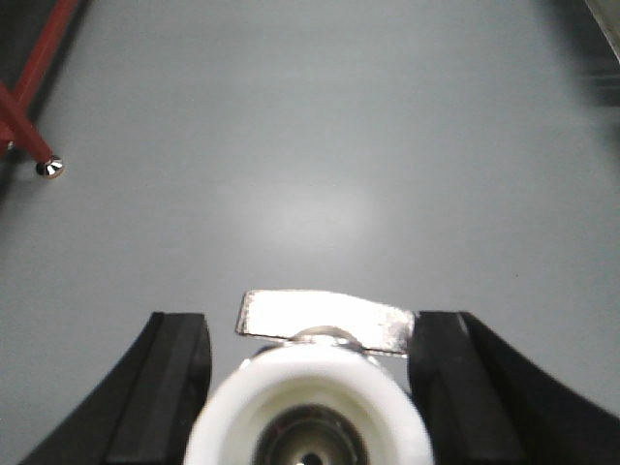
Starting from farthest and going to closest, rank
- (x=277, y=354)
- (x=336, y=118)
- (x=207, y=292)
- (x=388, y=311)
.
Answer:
1. (x=336, y=118)
2. (x=207, y=292)
3. (x=388, y=311)
4. (x=277, y=354)

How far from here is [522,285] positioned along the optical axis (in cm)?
120.2

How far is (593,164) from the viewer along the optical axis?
139.8 centimetres

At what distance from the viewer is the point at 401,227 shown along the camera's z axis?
4.321 feet

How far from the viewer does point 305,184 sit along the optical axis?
1421mm

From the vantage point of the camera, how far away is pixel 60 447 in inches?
3.83

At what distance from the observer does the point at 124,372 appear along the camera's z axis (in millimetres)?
119

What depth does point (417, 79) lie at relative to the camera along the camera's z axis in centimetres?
165.8

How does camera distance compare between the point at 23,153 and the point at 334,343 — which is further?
the point at 23,153

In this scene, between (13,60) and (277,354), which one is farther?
(13,60)

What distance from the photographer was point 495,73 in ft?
5.432

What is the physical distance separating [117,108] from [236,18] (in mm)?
628

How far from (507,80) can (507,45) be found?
201mm

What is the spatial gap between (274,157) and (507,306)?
0.782m

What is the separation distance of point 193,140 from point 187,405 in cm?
150.6

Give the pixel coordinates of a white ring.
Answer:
(310,408)

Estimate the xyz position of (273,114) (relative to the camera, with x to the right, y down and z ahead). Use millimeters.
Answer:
(-121, -343, 1603)

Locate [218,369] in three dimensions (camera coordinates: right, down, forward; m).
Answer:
(-0.208, 0.349, 1.096)
